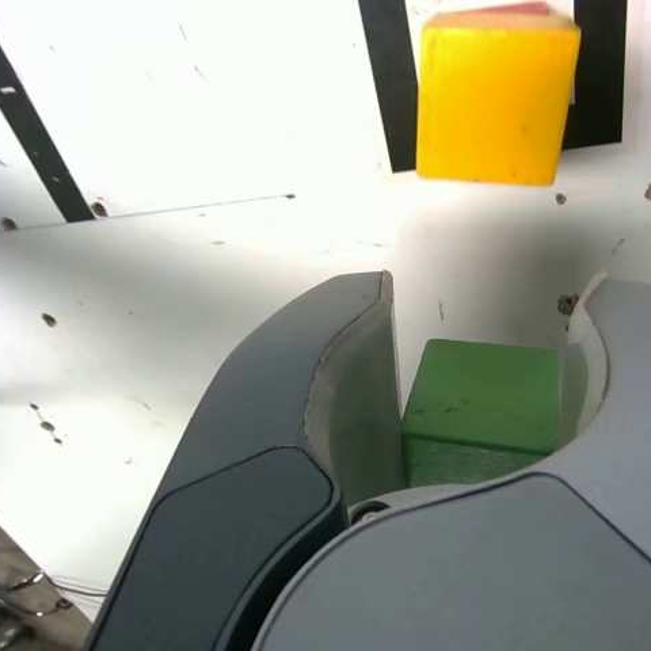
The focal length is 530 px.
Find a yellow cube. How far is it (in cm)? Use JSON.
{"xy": [498, 67], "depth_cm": 13.1}
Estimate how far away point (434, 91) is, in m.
0.138
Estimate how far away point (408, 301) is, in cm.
28.1
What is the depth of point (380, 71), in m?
0.217
